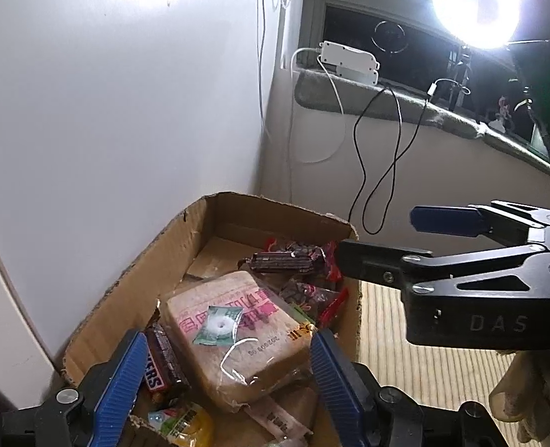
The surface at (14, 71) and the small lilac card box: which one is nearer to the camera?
Not found.
So how far away from us is the cardboard box at (115, 308) in this picture? A rough figure will do. Write numbers in words.
Nineteen centimetres.
Give the pixel coordinates of the bread pack.
(268, 347)
